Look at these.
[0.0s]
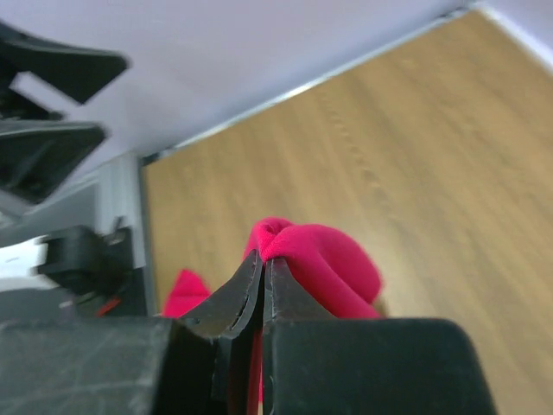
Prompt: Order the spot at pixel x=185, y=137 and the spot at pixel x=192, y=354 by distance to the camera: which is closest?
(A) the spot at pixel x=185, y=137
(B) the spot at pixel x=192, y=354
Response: B

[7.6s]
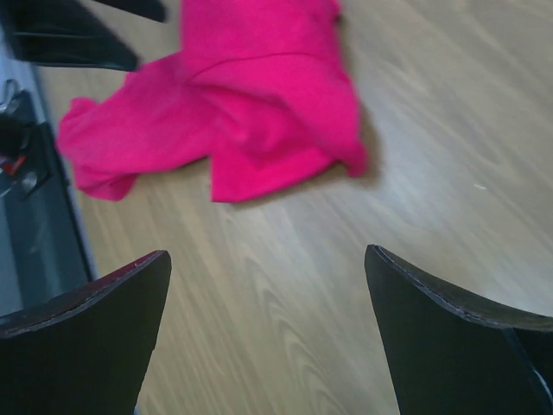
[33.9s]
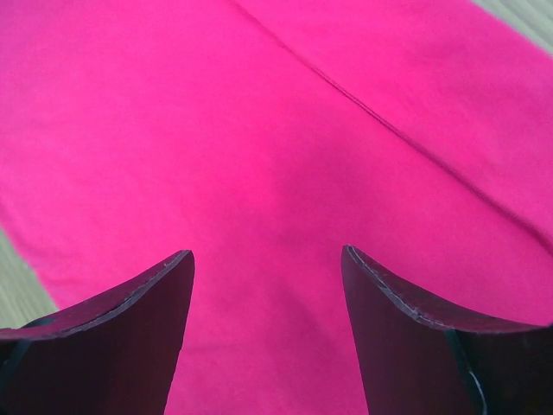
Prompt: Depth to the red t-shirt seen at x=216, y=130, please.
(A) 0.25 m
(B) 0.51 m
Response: A

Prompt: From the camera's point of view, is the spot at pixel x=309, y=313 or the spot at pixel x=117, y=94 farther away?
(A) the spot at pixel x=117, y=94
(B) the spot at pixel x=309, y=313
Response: A

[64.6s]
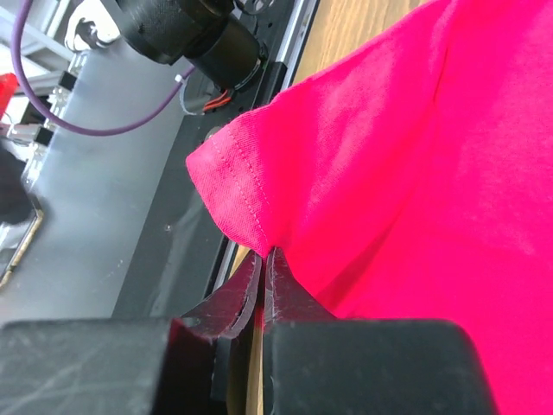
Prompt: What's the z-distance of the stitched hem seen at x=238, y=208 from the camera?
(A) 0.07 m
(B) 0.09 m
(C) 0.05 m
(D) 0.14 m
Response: D

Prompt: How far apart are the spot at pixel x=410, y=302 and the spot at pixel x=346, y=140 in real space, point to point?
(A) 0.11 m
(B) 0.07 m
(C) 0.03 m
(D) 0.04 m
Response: A

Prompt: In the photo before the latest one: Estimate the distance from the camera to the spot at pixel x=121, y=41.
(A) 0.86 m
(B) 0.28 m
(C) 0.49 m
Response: B

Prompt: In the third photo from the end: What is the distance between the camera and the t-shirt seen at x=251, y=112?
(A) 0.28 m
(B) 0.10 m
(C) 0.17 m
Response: A

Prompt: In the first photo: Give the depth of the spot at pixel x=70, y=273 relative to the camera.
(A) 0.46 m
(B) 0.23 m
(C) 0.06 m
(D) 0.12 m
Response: A

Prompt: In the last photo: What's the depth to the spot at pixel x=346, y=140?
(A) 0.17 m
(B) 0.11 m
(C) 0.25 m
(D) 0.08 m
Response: A

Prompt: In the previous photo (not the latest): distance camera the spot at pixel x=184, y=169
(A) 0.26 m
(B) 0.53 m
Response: A

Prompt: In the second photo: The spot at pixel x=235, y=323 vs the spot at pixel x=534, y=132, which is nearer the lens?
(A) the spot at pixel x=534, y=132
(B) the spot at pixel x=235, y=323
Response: A

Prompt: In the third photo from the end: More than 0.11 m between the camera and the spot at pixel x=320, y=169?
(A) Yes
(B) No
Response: A

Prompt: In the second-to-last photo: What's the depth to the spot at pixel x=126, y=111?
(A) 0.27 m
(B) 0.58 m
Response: A

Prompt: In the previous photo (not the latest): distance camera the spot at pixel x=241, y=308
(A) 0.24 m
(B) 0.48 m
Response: A

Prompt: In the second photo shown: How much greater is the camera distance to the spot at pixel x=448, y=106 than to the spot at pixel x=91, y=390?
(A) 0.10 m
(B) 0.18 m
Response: B

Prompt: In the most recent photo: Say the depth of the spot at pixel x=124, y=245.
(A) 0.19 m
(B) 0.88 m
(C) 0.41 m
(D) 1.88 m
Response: C

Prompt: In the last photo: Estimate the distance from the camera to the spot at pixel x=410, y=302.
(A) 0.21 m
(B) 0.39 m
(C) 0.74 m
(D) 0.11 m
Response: A

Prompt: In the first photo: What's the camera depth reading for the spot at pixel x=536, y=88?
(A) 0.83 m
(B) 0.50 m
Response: B

